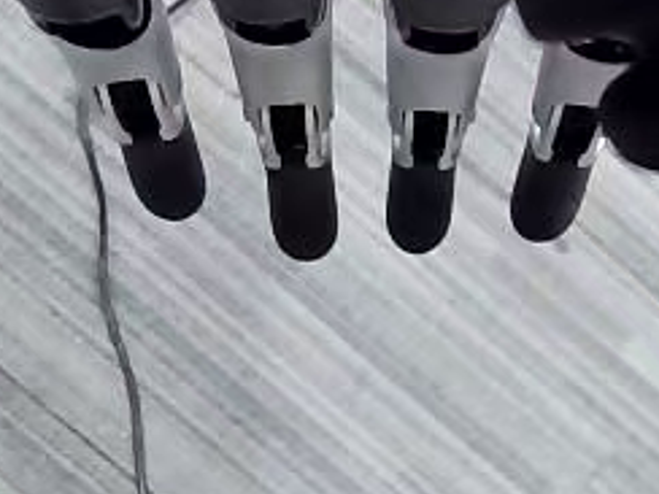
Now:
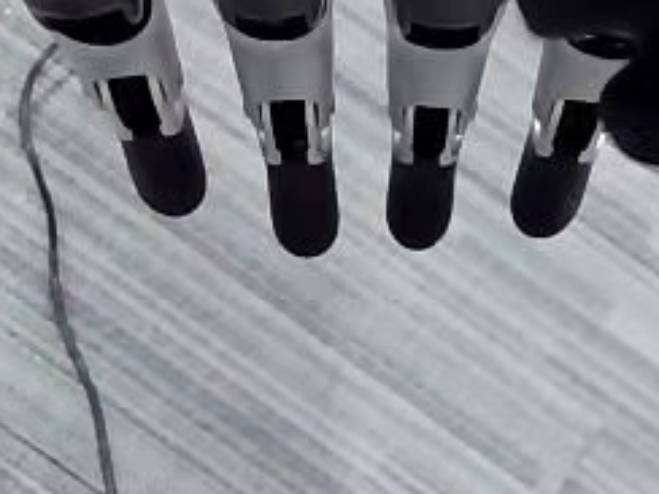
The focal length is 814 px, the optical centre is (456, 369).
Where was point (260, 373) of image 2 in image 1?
[290, 372]
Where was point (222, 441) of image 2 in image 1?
[250, 435]
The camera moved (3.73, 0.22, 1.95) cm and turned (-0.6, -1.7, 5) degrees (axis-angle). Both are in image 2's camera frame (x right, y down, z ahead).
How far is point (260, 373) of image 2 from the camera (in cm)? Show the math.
In image 1: (290, 372)
Lens distortion: small
Without the rotation = (290, 372) rotated by (0.6, 1.7, -5) degrees = (316, 377)
Parallax in x = 316 − 260 = 56 px
Pixels from centre = 316 − 456 = -140 px
Depth = (focal length × move right − pixels from centre × move ahead) / parallax = (814 × 3.73 − (-140) × 1.95) / 56 = (3036.22 − (-273)) / 56 = 3309.22 / 56 = 59.1 cm
